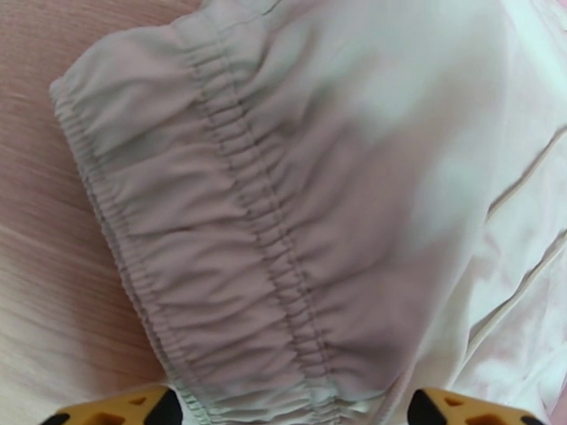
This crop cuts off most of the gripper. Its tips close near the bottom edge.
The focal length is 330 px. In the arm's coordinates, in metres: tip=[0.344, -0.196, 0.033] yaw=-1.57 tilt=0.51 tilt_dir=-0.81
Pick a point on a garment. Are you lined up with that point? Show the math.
Garment: at (343, 192)
Going straight down, the gripper lands at: (289, 396)
Error right in the image ≈ 0.019 m
Error up in the image ≈ 0.063 m
Image right, in the arm's axes = (cos(yaw), sin(yaw)) = (cos(-1.57), sin(-1.57)) = (0.001, -1.000)
Image up, in the arm's axes = (-sin(yaw), cos(yaw)) = (1.000, 0.001)
Move = error right * image right + error up * image up = 0.019 * (0.001, -1.000) + 0.063 * (1.000, 0.001) = (0.063, -0.019) m
New position = tip + move = (0.344, -0.196) + (0.063, -0.019) = (0.407, -0.215) m
Distance to move = sqrt(0.063^2 + (-0.019)^2) = 0.066 m
Lined up (within 0.02 m)? 0.066 >= 0.02, so no
